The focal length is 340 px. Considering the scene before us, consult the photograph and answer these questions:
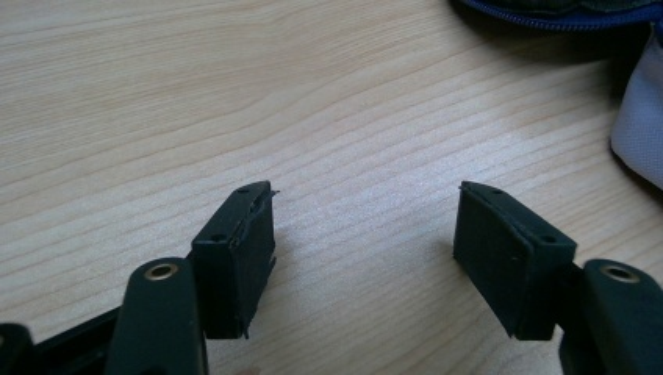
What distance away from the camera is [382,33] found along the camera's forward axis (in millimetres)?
162

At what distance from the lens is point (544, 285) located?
6.4cm

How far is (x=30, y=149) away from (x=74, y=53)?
55 millimetres

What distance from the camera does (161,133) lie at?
131 mm

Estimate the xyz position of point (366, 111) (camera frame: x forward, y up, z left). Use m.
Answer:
(0.137, 0.031, -0.014)

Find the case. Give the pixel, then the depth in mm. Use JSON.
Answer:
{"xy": [637, 116], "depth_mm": 118}

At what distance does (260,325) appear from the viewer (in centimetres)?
9.7

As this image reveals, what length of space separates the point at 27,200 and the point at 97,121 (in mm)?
38

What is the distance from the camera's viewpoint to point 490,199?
0.08 meters

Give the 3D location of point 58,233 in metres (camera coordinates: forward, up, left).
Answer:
(0.111, -0.015, 0.090)

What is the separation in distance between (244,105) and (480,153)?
9.5 centimetres

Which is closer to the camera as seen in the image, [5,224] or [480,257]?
[480,257]

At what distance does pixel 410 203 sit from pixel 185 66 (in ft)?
0.38

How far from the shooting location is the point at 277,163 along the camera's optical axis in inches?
4.90

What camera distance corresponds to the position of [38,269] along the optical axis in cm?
10.5

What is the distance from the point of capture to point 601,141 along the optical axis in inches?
5.09

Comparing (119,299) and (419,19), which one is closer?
(119,299)

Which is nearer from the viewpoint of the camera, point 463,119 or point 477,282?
point 477,282
